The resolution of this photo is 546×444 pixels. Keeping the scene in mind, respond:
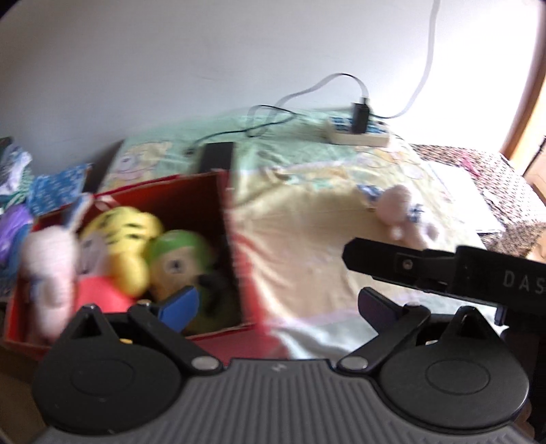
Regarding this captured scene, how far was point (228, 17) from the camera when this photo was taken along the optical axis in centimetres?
43.7

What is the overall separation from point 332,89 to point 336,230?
1.546 ft

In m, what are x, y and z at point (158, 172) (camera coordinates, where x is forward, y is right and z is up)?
(0.490, -0.261, 0.117)

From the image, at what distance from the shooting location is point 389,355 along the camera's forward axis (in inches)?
2.48

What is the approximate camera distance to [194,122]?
636mm

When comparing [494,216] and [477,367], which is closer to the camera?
[477,367]

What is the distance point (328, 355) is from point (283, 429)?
0.269 metres

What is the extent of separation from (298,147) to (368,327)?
408 mm

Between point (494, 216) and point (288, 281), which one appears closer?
point (288, 281)

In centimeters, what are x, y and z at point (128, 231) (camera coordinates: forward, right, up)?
(22.9, -15.8, -0.4)

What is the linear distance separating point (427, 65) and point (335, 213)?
25.46 inches

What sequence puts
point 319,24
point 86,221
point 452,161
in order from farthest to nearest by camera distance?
point 452,161, point 319,24, point 86,221

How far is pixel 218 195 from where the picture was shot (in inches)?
12.12

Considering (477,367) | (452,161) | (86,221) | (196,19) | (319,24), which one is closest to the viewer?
(477,367)

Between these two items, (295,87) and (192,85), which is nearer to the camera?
(192,85)

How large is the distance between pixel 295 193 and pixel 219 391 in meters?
0.419

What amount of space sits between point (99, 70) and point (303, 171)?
0.593m

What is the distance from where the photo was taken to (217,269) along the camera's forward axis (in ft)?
0.728

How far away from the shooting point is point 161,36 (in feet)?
1.407

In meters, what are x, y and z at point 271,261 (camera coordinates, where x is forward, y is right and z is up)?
(0.362, -0.014, -0.048)

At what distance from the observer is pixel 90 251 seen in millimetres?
210

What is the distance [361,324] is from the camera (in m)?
0.302

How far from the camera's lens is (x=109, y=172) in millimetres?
497
